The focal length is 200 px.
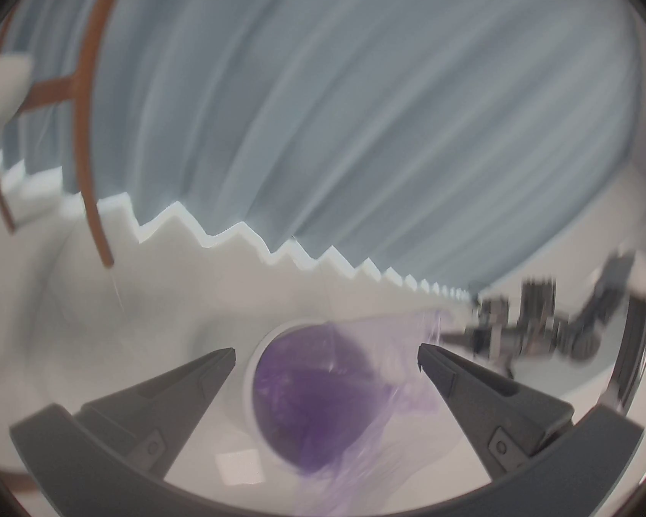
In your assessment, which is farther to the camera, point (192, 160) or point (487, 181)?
point (487, 181)

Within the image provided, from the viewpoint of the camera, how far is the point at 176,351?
1.091 feet

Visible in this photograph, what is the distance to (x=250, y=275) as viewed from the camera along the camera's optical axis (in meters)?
0.561

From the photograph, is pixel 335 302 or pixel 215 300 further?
pixel 335 302

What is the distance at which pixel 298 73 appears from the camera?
253 mm

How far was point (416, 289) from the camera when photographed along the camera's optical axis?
1.135 meters

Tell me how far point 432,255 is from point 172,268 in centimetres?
105.1

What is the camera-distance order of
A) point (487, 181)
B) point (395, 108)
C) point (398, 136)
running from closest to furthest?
point (395, 108), point (398, 136), point (487, 181)

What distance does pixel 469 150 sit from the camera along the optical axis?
1.534ft

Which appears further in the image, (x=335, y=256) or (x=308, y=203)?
(x=335, y=256)

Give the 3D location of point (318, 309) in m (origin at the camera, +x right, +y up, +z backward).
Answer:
(-0.016, -0.168, -0.640)

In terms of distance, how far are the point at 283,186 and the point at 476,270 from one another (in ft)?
4.645

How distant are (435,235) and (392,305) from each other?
0.364 m

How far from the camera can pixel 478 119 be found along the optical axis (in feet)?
1.347

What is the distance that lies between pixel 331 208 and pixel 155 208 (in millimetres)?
478

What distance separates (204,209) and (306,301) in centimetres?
40.9

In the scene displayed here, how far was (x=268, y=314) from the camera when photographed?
20.81 inches

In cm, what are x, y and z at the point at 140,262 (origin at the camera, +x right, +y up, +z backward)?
(-43.7, -1.3, -37.0)

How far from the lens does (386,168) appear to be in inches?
18.42

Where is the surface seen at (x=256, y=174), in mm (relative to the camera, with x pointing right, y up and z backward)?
(-160, 200, -437)

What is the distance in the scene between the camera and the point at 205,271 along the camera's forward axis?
1.563ft

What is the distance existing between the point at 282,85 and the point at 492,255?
1.464 m

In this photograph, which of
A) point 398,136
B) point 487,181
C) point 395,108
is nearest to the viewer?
point 395,108
